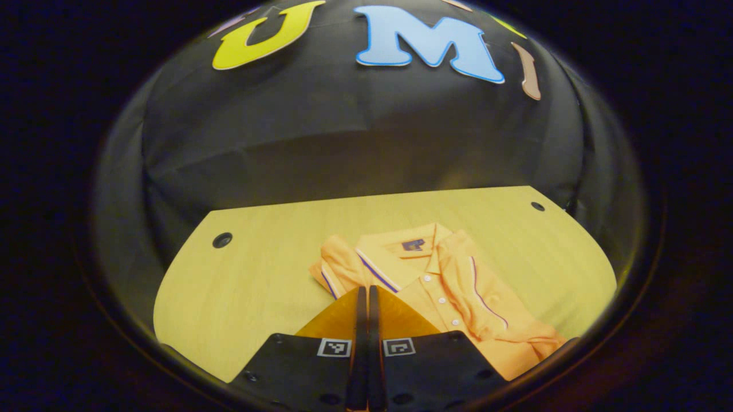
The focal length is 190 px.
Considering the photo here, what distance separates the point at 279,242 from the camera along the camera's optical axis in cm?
33.3

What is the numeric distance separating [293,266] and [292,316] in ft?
0.340

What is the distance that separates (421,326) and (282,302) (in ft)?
0.712

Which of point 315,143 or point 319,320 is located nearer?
point 319,320

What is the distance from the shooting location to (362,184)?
467mm

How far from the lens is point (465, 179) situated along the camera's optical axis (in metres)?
0.491

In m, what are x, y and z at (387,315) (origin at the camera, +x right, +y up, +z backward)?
(0.013, -0.073, -0.095)

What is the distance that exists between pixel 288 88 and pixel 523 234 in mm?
675

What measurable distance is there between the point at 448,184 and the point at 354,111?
34.5 centimetres

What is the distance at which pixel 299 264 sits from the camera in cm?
28.5

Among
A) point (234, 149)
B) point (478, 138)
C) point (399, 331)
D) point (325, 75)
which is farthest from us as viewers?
point (478, 138)

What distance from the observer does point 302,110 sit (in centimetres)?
34.1

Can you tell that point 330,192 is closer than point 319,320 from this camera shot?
No

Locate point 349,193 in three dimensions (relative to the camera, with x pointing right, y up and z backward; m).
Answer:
(-0.046, 0.049, -0.479)

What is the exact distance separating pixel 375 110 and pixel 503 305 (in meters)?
0.485

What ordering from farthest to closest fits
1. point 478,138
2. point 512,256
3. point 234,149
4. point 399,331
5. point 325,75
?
point 478,138, point 234,149, point 325,75, point 512,256, point 399,331

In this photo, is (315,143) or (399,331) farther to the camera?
(315,143)

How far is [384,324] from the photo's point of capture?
84 millimetres

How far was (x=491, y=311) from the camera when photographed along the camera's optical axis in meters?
0.163

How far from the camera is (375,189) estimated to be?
48.2cm

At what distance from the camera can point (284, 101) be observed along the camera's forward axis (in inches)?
12.70

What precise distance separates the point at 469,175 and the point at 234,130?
2.214ft

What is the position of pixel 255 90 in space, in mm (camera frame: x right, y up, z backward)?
(-273, 332, -292)
